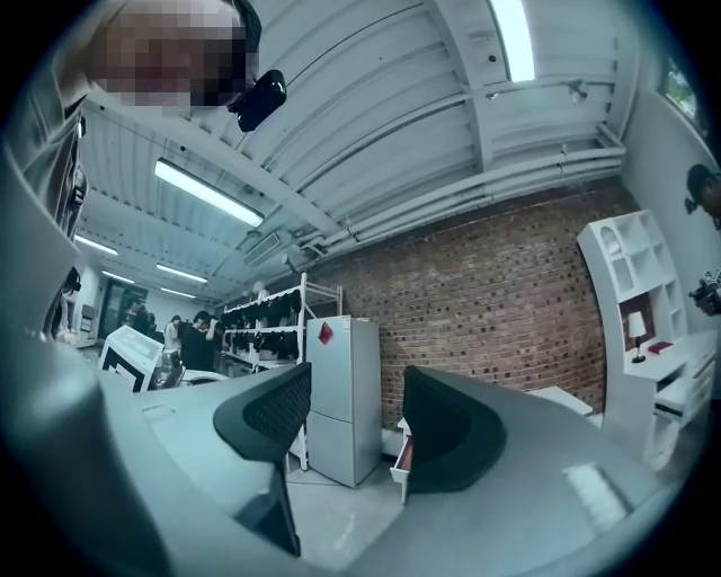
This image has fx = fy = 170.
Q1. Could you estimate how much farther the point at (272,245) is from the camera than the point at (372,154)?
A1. around 0.87 meters

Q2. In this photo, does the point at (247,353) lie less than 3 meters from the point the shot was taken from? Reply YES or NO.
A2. YES

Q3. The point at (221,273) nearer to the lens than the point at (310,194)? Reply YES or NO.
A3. NO

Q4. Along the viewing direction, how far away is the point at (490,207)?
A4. around 1.41 meters

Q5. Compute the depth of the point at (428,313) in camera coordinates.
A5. around 1.55 meters

